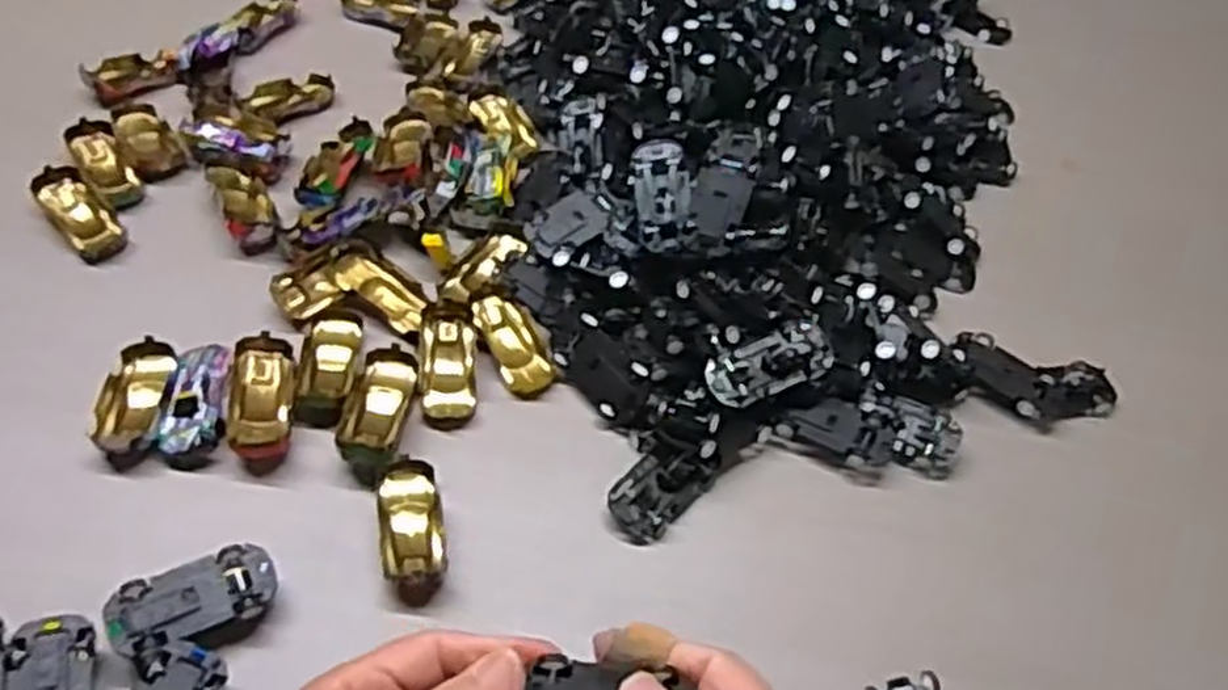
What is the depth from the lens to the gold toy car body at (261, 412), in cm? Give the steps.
Edge pixels: (266, 331), (253, 475)
Physical size across the view: about 7.0 cm
Size in the image = sqrt((266 - 253)^2 + (475 - 331)^2) = 145 px
Focal length: about 1000 px
Distance = focal length * physical size / size in the image = 1000 * 7.0 / 145 = 48.3 cm
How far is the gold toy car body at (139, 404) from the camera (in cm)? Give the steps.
Edge pixels: (152, 336), (112, 468)
Physical size across the view: about 6.7 cm
Size in the image = sqrt((152 - 112)^2 + (468 - 336)^2) = 138 px
Distance = focal length * physical size / size in the image = 1000 * 6.7 / 138 = 48.6 cm
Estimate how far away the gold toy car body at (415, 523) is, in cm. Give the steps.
Edge pixels: (405, 456), (418, 607)
Physical size across the view: about 6.9 cm
Size in the image = sqrt((418 - 405)^2 + (607 - 456)^2) = 152 px
Distance = focal length * physical size / size in the image = 1000 * 6.9 / 152 = 45.4 cm
